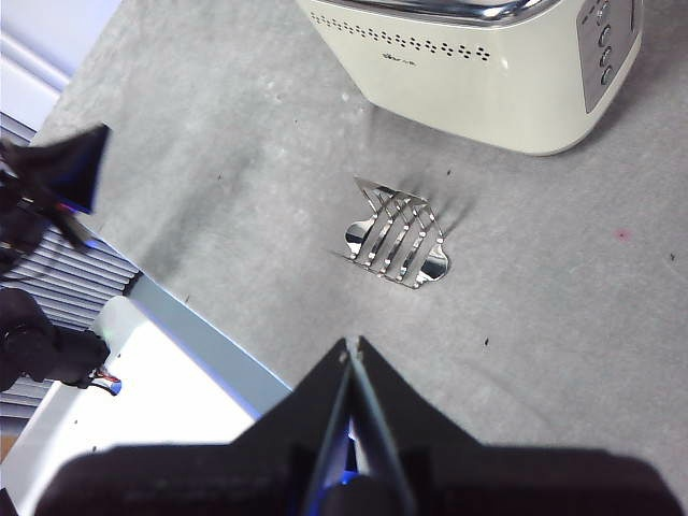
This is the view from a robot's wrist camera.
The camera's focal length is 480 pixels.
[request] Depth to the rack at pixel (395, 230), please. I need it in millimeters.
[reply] 470 millimetres
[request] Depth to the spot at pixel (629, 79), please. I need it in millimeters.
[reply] 413 millimetres
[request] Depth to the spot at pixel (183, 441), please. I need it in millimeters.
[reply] 505 millimetres
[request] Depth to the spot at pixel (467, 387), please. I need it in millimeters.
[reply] 391 millimetres
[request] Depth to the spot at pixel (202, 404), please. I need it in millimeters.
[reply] 511 millimetres
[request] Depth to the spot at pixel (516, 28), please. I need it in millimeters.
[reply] 281 millimetres
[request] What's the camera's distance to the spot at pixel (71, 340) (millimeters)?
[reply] 604 millimetres
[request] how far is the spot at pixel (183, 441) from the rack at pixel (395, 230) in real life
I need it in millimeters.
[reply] 309 millimetres
